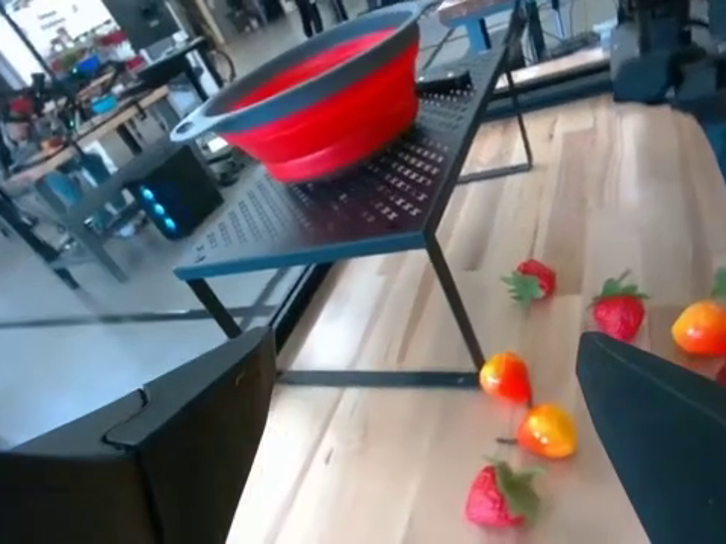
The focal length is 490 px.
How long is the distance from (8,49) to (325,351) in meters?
4.66

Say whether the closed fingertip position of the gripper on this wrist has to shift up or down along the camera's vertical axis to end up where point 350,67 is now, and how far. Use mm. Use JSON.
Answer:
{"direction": "up", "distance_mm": 152}

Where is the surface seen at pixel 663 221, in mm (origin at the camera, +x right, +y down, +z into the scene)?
(252, -43, 395)

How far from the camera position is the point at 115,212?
3.54 m

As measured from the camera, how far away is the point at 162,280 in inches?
117.82

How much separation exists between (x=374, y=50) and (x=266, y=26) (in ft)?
18.63

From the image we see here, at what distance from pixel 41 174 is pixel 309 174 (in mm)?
3249

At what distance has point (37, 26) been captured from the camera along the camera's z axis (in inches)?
152.46

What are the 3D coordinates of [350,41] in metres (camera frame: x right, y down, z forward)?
(-0.011, -0.218, 0.464)

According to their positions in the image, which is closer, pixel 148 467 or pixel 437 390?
pixel 148 467

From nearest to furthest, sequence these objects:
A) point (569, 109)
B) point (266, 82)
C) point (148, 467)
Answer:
point (148, 467)
point (266, 82)
point (569, 109)

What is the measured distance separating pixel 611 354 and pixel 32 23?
4.93m

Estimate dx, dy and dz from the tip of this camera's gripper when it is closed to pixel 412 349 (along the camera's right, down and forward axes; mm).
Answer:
(26, 45, 298)

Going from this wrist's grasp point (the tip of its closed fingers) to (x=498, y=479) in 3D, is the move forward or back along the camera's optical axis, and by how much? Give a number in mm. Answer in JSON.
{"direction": "forward", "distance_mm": 146}

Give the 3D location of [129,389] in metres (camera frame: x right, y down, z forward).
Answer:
(-1.018, 0.513, 2.181)

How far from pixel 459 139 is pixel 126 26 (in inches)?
158.65

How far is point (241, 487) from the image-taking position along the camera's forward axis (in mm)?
89

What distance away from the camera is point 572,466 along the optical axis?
0.897ft

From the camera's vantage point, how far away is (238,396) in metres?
0.09

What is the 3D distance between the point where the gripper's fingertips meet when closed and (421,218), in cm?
18.7

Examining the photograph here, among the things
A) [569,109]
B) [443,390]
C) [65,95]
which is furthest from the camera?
[65,95]

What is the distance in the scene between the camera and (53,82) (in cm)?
351.7

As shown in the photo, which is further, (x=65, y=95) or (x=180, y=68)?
(x=180, y=68)

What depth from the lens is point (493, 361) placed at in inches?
12.77

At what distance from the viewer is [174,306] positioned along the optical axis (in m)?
2.64

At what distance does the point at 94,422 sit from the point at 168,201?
139.98 inches
